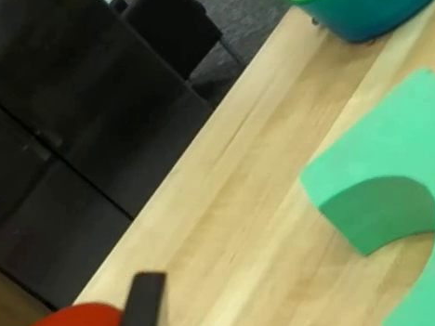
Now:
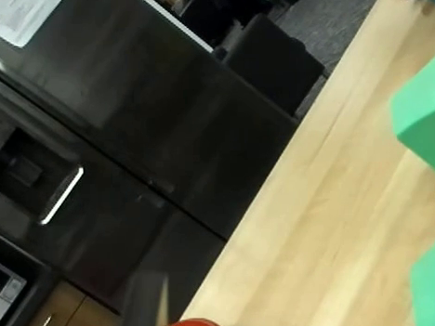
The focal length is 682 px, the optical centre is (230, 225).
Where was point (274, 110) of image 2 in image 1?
[168, 71]
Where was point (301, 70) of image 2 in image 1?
[199, 32]
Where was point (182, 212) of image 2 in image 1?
[66, 164]
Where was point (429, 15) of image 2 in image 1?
[332, 44]
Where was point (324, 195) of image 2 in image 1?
[225, 199]
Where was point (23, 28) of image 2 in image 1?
out of view
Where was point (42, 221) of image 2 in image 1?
out of view
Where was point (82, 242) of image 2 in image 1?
out of view
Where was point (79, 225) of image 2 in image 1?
out of view
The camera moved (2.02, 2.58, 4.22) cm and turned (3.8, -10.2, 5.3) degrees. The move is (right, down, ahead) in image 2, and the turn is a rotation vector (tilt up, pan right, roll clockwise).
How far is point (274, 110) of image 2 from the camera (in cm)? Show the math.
Match in image 1: (168, 71)
Lens distortion: small
Corrected for the turn = (168, 71) rotated by (-3.8, 10.2, -5.3) degrees = (278, 119)
Disparity in y = 119 - 110 = 9 px, too small to triangulate
Depth ≈ 217.8 cm
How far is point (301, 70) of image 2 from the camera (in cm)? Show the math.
Match in image 1: (199, 32)
Lens distortion: small
Corrected for the turn = (199, 32) rotated by (-3.8, 10.2, -5.3) degrees = (305, 77)
Disparity in y = 77 - 70 = 7 px, too small to triangulate
Depth ≈ 289.5 cm
